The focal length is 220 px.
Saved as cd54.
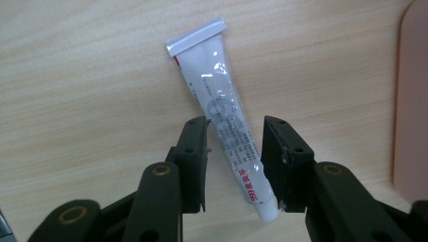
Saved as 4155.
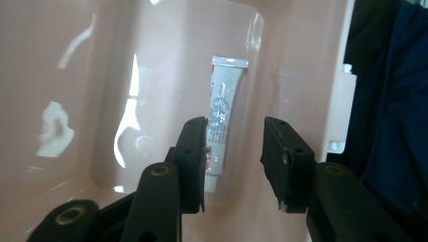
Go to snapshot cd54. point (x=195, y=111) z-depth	140 millimetres
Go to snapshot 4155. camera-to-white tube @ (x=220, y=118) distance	220 millimetres
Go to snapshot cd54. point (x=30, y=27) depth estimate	118 millimetres
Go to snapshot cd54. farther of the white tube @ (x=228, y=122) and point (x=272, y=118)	The white tube @ (x=228, y=122)
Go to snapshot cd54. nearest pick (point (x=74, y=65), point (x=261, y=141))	Point (x=74, y=65)
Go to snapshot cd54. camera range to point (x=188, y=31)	122 millimetres
